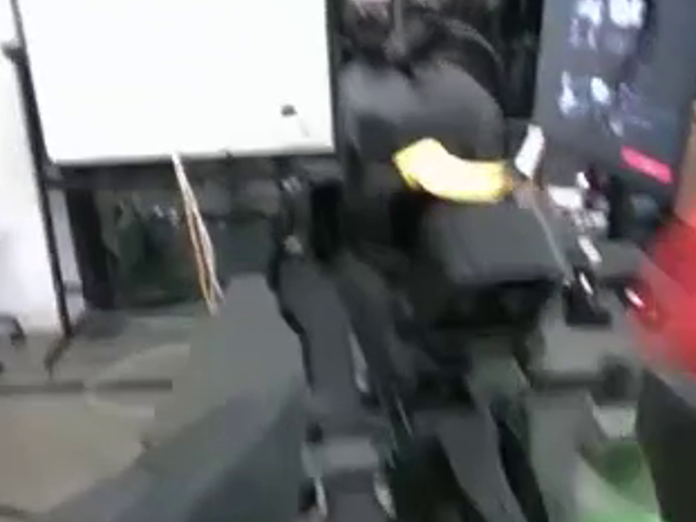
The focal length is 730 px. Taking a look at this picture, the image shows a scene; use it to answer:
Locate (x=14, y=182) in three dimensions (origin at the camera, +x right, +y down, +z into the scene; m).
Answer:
(-1.495, -0.353, 3.425)

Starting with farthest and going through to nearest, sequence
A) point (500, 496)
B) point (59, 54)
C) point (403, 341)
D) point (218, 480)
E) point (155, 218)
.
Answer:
point (155, 218) → point (59, 54) → point (403, 341) → point (500, 496) → point (218, 480)

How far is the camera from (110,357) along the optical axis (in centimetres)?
352.3

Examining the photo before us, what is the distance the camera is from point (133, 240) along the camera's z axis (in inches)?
148.99

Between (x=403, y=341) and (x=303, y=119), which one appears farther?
(x=303, y=119)

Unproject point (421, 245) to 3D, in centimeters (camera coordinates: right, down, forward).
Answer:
(2.9, -0.6, 27.4)

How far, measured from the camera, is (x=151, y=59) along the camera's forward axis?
3279 mm

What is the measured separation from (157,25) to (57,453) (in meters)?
1.810

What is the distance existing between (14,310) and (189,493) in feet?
12.778

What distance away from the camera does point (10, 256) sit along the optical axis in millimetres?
3541

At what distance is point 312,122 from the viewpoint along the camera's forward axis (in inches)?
135.71

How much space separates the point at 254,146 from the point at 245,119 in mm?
130

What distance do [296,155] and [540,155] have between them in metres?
2.367

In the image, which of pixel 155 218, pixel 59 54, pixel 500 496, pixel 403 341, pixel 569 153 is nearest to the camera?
pixel 500 496

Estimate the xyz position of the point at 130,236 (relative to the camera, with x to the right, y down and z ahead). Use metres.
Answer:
(-1.082, -0.123, 3.776)

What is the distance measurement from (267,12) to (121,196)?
3.817 feet

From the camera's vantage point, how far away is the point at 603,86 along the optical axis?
993mm

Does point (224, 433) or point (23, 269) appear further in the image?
point (23, 269)

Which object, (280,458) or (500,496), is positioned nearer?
(280,458)

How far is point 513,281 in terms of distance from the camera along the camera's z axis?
0.246 meters

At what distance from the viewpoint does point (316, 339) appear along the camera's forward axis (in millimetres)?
615

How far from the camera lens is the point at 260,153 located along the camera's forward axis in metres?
3.488

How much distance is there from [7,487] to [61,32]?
185.0 centimetres
